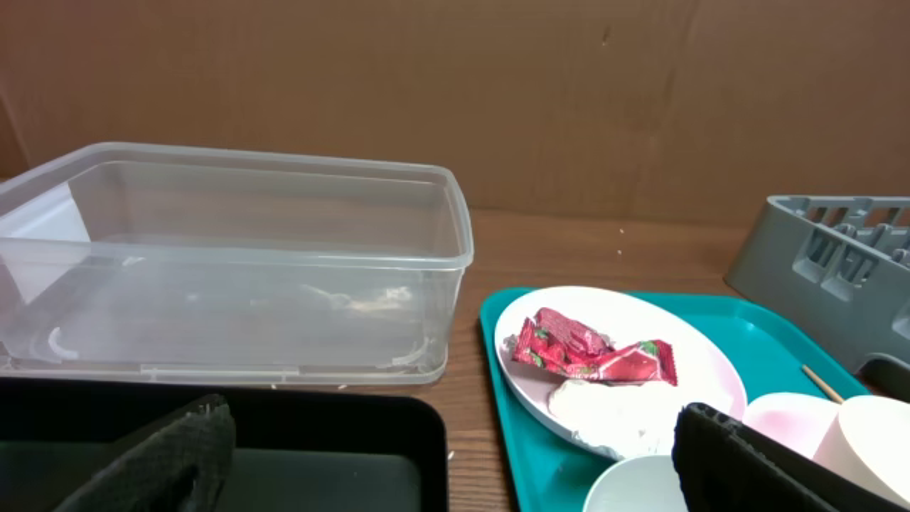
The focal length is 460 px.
[request] I want to know the distance between the gripper fingertips and the red crinkled snack wrapper near <555, 349>. (in centimeters) Digits only.
[reply] 23.9
[request] Distance the end effector must still advance to come level with the round pale plate near <623, 317>? (in centimeters) Digits only.
[reply] 28.0
[request] Is the round pale plate near <623, 317> left or right of the robot hand?
[reply] right
